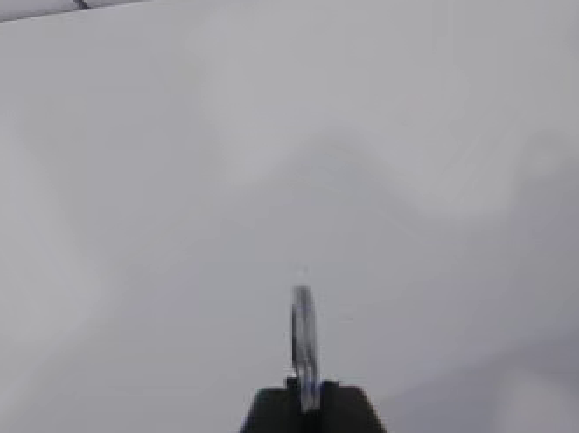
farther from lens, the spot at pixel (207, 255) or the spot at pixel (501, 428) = the spot at pixel (207, 255)
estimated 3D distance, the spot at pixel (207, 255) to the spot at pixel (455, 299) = 5 in
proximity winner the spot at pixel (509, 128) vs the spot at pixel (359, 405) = the spot at pixel (359, 405)
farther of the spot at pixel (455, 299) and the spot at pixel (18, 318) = the spot at pixel (18, 318)
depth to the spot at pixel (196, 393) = 13 in
